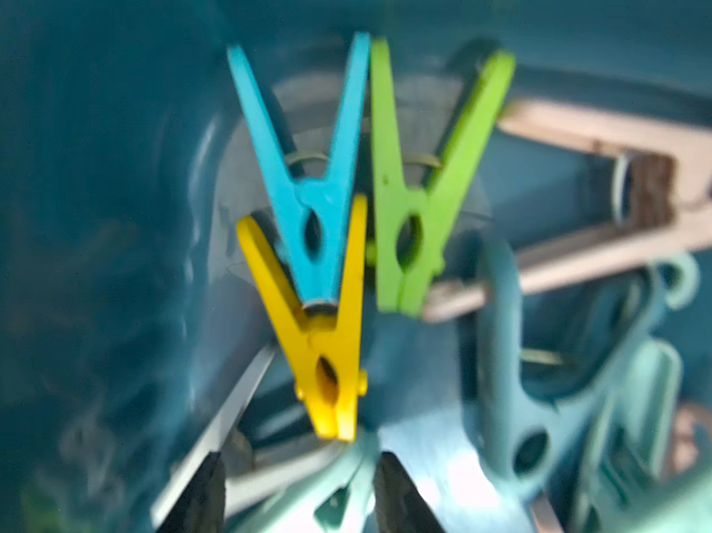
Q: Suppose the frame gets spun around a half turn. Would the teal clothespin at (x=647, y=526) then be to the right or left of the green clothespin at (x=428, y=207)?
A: left
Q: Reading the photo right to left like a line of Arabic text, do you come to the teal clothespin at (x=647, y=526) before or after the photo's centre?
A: before
